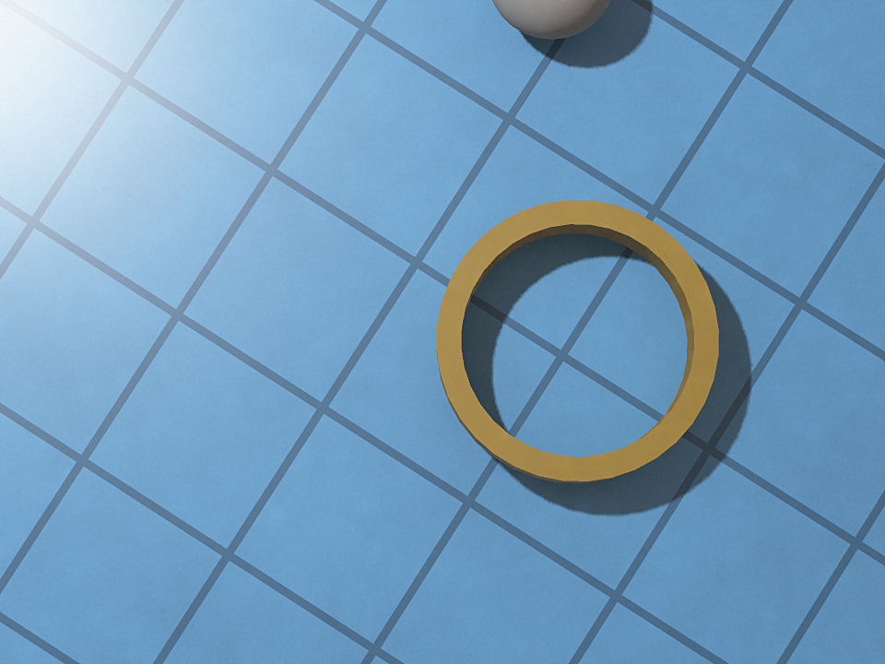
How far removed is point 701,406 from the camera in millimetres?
816

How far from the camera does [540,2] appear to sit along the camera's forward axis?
0.814 meters

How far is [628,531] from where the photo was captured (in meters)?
0.837

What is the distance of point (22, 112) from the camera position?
84.9 cm

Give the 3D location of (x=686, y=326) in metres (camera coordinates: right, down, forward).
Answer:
(0.081, -0.002, 0.839)

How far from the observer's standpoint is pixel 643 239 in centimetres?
82.1

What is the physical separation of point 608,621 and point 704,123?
0.559 ft

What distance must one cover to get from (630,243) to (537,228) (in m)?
0.034

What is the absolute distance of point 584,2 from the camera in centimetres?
81.6

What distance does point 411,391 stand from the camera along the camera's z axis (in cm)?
84.1

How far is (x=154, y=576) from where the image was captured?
0.836 metres

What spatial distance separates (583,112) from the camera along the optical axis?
0.849m

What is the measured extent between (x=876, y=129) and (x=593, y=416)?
136mm

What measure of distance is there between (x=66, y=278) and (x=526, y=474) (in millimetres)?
168

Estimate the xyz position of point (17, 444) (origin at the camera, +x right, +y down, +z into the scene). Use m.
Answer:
(-0.142, 0.038, 0.840)

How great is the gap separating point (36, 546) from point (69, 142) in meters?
0.136

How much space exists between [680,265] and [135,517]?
0.199 meters

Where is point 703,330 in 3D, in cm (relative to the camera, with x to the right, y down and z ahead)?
(8.5, 0.0, 81.8)
